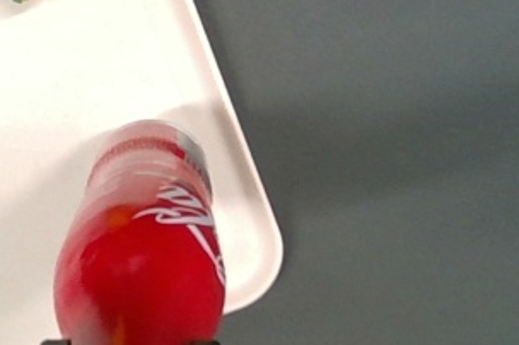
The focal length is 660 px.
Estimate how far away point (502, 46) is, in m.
0.31
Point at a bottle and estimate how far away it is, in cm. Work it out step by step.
Pixel: (137, 260)
Endpoints: (60, 328), (217, 328)
Size in pixels = 217 − 60 = 157 px
Actual size ≈ 4.1 cm
Distance from the camera = focal length × actual size / size in pixels = 660 × 4.1 / 157 = 17.2 cm
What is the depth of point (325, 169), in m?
0.33
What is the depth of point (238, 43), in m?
0.31
